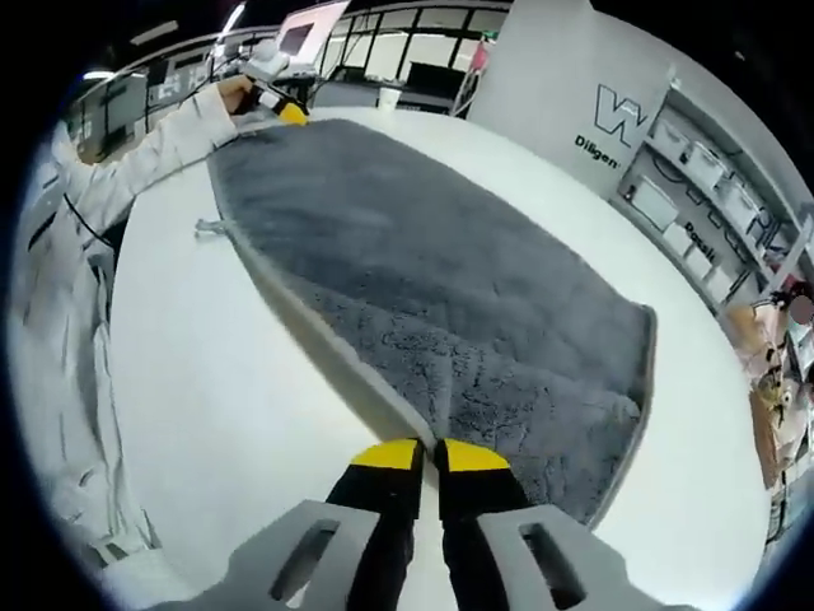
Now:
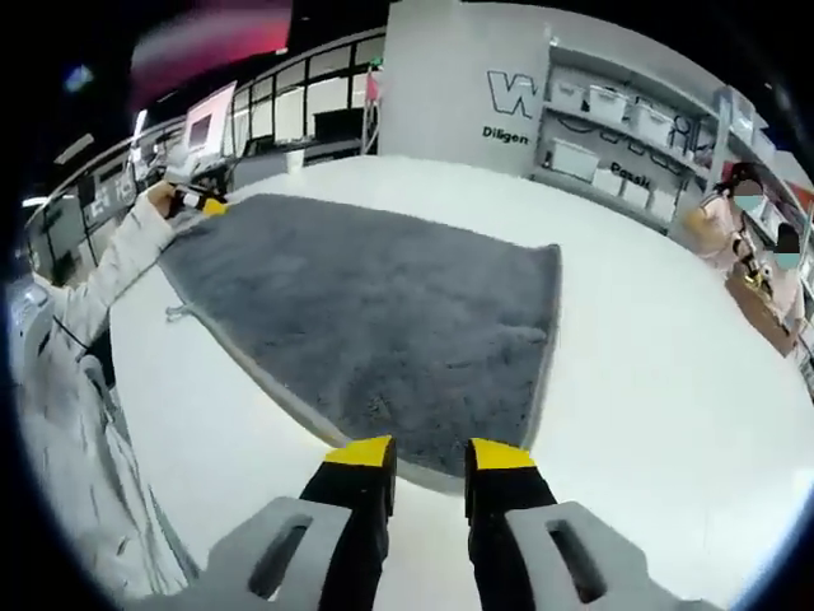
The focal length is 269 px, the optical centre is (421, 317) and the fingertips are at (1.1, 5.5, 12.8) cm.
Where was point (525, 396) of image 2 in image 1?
[606, 472]
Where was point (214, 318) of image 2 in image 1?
[258, 251]
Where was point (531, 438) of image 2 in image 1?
[599, 517]
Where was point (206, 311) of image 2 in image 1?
[249, 237]
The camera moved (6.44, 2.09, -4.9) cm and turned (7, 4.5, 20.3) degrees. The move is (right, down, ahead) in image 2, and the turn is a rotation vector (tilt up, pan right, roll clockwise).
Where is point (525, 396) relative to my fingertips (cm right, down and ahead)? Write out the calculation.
Same point in image 1: (606, 472)
Lens distortion: too large to triangulate
Depth ≈ 17.3 cm
Right of the camera ≈ 7.3 cm
Down from the camera ≈ 5.6 cm
From the fingertips = (right, down, depth) - fingertips = (7.3, 5.6, 17.3) - (1.1, 5.5, 12.8) = (6.2, 0.1, 4.5) cm
Is that point where the fingertips would close? no
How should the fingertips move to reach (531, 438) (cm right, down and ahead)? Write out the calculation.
Same point in image 1: (599, 517)
Lens distortion: too large to triangulate
Depth ≈ 15.1 cm
Right of the camera ≈ 7.1 cm
Down from the camera ≈ 7.8 cm
From the fingertips = (right, down, depth) - fingertips = (7.1, 7.8, 15.1) - (1.1, 5.5, 12.8) = (6.0, 2.3, 2.3) cm
Is that point where the fingertips would close? no
